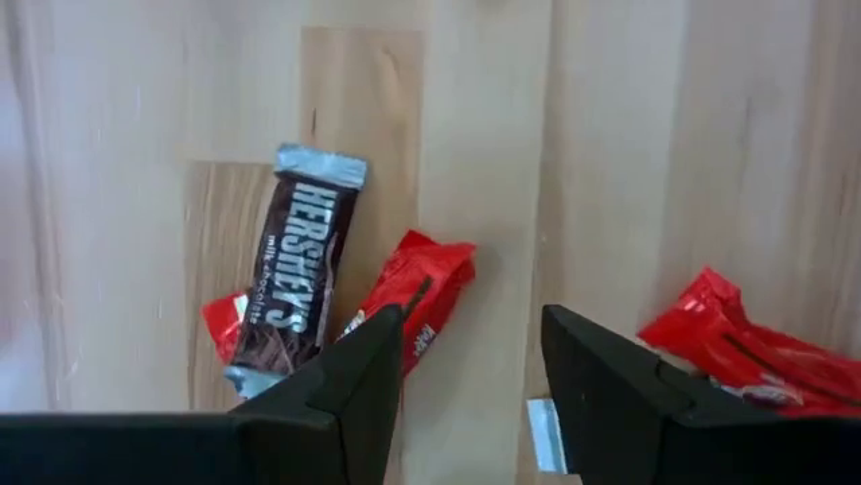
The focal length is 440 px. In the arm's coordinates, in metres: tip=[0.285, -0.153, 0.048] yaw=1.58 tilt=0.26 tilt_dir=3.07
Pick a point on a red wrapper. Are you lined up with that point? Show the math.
Red wrapper: pixel (797, 379)
Going straight down, the gripper lands at: (461, 290)
Offset right in the picture ≈ 0.117 m
Offset up in the picture ≈ -0.032 m
Picture right, in the arm's axes = (cos(yaw), sin(yaw)) = (cos(1.58), sin(1.58)) = (-0.009, 1.000)
Picture up, in the arm's axes = (-sin(yaw), cos(yaw)) = (-1.000, -0.009)
Move = offset right × picture right + offset up × picture up = 0.117 × (-0.009, 1.000) + (-0.032) × (-1.000, -0.009) = (0.031, 0.117) m
New position = tip + move = (0.285, -0.153) + (0.031, 0.117) = (0.316, -0.036) m
Length of the move = √(0.031² + 0.117²) = 0.121 m
Lined up (within 0.02 m)? 0.121 ≥ 0.02, so no
